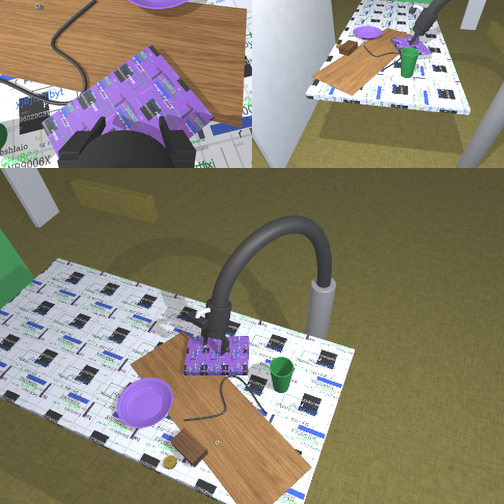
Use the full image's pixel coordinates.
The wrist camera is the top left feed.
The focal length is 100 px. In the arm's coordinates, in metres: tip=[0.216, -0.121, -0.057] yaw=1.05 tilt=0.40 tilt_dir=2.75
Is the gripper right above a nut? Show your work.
Nut: pixel (38, 7)
Where the gripper would land: (133, 119)
Gap right in the image ≈ -0.194 m
Gap up in the image ≈ 0.213 m
Image right, in the arm's axes = (cos(yaw), sin(yaw)) = (cos(1.05), sin(1.05)) = (0.498, 0.867)
Image up, in the arm's axes = (-sin(yaw), cos(yaw)) = (-0.867, 0.498)
Move = gap right * image right + gap up * image up = -0.194 * (0.498, 0.867) + 0.213 * (-0.867, 0.498) = (-0.281, -0.062) m
Target = tip + move = (0.216, -0.121) + (-0.281, -0.062) = (-0.065, -0.183) m
Distance to move = sqrt((-0.281)^2 + (-0.062)^2) = 0.288 m
Lined up (within 0.02 m)? 0.288 >= 0.02, so no
